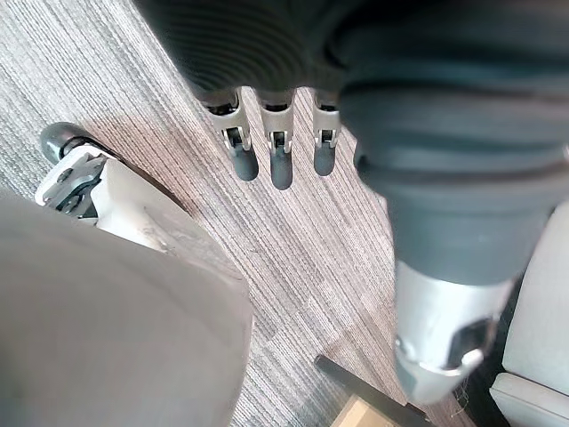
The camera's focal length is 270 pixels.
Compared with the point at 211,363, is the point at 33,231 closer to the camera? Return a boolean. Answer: true
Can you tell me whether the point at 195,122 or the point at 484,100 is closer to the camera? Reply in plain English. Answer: Should be the point at 484,100.
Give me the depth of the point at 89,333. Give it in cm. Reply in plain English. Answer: Approximately 7.5cm.
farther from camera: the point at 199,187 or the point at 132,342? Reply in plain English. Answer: Probably the point at 199,187.
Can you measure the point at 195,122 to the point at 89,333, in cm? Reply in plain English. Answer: About 40.1cm.
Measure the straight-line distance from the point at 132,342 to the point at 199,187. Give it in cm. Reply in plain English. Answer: approx 35.7cm
